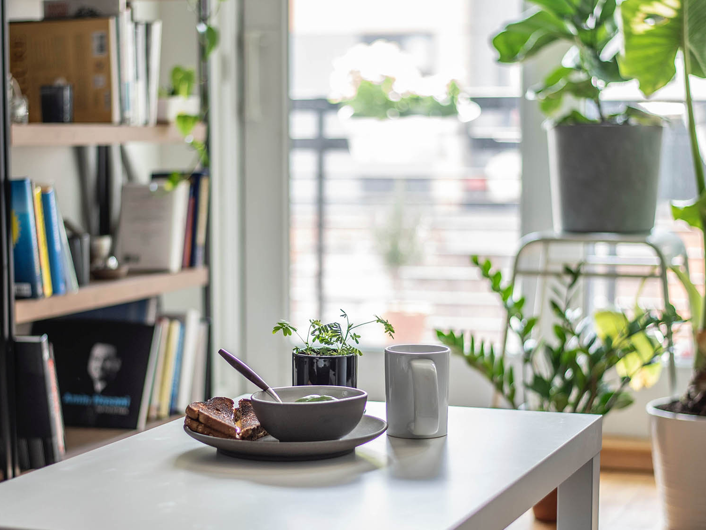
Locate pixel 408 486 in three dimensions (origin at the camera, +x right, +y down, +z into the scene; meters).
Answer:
(0.06, 0.23, 1.03)

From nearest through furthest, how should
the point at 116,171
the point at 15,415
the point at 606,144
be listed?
the point at 15,415 < the point at 606,144 < the point at 116,171

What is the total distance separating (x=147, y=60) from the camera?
251 centimetres

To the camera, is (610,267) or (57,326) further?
(610,267)

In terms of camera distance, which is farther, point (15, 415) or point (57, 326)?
point (57, 326)

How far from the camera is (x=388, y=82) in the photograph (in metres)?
3.24

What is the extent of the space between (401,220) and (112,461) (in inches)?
86.8

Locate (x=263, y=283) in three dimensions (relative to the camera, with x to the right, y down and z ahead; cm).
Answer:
(-31, 6, 338)

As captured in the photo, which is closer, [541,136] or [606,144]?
[606,144]

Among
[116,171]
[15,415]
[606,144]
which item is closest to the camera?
[15,415]

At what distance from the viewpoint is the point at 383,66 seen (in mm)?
3244

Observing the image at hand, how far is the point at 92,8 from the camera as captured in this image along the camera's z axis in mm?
2380

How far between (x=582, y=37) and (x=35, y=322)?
5.18 feet

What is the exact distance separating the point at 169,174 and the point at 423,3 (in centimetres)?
104

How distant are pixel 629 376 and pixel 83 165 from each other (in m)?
1.60

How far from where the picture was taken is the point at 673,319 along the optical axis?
2.24 m

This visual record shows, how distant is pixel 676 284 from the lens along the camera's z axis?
307 centimetres

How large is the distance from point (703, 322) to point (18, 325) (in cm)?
171

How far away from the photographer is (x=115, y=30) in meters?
2.35

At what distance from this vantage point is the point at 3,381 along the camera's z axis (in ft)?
6.40

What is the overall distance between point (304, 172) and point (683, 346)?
1334 millimetres

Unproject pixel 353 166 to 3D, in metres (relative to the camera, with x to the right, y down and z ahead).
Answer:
(0.00, -0.33, 3.29)

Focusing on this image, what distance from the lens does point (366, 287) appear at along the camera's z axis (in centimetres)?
333
